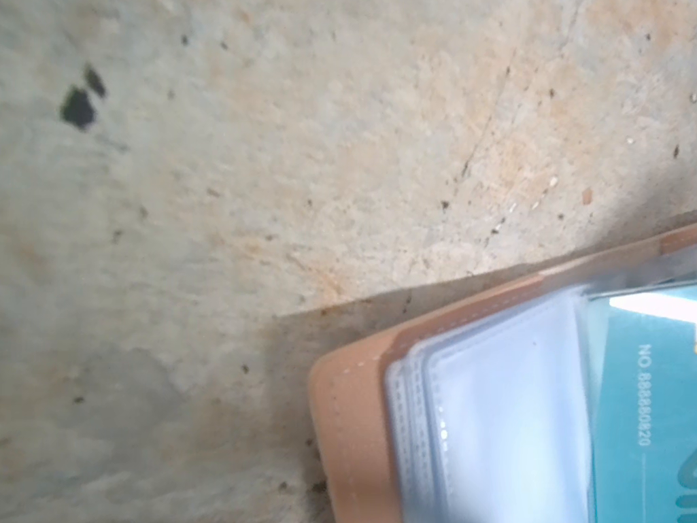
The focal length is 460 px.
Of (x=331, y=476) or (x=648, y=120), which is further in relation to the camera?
(x=648, y=120)

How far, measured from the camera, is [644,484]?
0.355 ft

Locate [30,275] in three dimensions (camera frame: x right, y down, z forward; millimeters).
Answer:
(-42, 2, 71)

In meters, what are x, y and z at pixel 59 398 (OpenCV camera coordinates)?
(-0.041, 0.019, 0.073)

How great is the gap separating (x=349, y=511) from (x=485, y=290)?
0.052 meters

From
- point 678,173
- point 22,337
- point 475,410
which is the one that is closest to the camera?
point 22,337

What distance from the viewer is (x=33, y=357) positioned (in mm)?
71

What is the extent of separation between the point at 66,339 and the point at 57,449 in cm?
1.6

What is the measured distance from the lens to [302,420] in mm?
86

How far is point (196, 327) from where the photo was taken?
78 millimetres

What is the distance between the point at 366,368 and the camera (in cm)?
8.7

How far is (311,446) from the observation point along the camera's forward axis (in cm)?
8.6

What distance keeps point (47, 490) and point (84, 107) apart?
0.052m

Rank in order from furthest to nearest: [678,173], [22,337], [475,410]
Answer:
[678,173] > [475,410] > [22,337]

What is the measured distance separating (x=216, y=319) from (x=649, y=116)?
115 mm

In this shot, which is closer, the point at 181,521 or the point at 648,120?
the point at 181,521

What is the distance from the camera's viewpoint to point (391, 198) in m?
0.088

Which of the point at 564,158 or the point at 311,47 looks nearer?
the point at 311,47

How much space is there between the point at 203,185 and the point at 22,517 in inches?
2.08

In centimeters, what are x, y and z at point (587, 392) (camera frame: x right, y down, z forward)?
(6.2, 3.2, 10.7)

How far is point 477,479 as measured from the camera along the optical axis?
9.7 cm

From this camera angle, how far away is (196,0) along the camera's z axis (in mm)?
75

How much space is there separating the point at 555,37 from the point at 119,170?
8.8 centimetres
